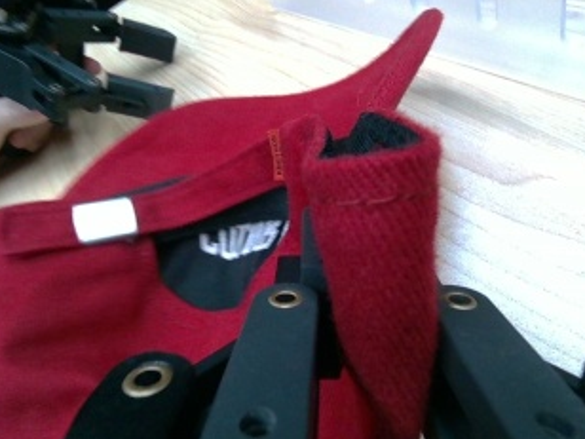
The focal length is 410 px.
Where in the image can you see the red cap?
[84,306]

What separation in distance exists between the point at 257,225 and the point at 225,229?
0.055 feet

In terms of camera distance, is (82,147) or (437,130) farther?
(82,147)

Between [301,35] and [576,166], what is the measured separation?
0.674ft

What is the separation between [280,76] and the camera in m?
0.275

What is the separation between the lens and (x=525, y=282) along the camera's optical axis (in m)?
0.143

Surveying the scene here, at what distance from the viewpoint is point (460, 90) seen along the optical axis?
0.207 m

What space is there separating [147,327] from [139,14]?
1.176 feet

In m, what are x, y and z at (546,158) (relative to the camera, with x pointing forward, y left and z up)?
(0.168, -0.107, 0.026)

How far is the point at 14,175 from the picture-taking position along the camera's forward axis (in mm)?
326

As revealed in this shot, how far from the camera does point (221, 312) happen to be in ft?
0.604

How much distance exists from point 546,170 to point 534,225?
2.8 cm

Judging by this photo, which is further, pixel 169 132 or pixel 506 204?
pixel 169 132

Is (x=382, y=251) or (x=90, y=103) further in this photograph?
(x=90, y=103)

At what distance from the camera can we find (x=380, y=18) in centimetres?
24.6

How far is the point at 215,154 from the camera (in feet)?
0.771

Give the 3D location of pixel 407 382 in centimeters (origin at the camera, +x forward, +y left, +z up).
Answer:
(6.9, -2.0, -2.8)

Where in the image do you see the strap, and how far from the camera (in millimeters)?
[149, 208], 204 millimeters

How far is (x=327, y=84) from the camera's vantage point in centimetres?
23.2
